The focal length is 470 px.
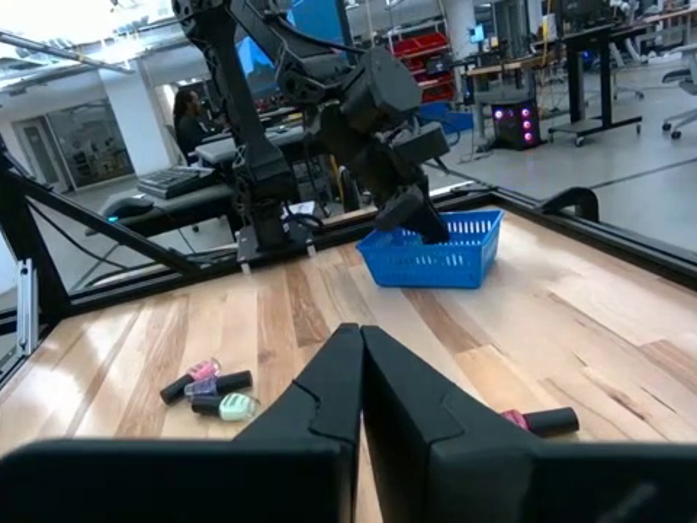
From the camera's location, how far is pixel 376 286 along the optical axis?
58.3 cm

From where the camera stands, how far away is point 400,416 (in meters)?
0.070

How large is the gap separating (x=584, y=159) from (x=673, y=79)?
2.737 feet

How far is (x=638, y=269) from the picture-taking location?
493 millimetres

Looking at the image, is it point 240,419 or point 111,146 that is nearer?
point 240,419

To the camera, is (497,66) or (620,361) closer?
(620,361)

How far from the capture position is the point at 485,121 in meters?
5.353

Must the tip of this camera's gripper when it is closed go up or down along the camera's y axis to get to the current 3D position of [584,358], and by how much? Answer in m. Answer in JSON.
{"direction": "down", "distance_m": 0.058}

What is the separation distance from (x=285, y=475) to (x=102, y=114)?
5.181 m

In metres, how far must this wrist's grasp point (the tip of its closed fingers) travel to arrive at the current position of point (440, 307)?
0.407

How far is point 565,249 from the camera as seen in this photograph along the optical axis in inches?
22.57

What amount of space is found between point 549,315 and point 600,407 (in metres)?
0.127

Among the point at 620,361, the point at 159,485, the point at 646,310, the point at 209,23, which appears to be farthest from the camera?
the point at 209,23

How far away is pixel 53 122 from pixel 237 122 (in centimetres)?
456.9

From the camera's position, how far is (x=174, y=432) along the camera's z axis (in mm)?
394

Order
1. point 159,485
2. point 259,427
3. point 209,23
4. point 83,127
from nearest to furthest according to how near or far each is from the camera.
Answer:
point 159,485 → point 259,427 → point 209,23 → point 83,127

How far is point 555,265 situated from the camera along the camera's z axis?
1.768 feet

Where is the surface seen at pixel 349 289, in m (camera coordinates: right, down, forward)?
(0.000, 0.036, 0.592)

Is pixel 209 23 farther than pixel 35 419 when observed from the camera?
Yes

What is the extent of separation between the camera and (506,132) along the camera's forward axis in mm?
4918

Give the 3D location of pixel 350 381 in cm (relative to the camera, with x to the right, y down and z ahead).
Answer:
(0.0, 1.9, 7.5)

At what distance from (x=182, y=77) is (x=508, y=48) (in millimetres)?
3143

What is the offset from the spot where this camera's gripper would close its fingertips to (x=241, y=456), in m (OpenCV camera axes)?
(-0.011, -0.004, -0.076)

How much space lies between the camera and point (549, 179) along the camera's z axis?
3.763m

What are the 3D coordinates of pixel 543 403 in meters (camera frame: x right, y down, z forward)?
(0.139, 0.101, 0.344)

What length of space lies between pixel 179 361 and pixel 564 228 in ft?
1.627

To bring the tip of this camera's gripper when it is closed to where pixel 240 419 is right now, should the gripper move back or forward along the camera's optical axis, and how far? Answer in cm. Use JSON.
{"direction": "forward", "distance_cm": 28.0}
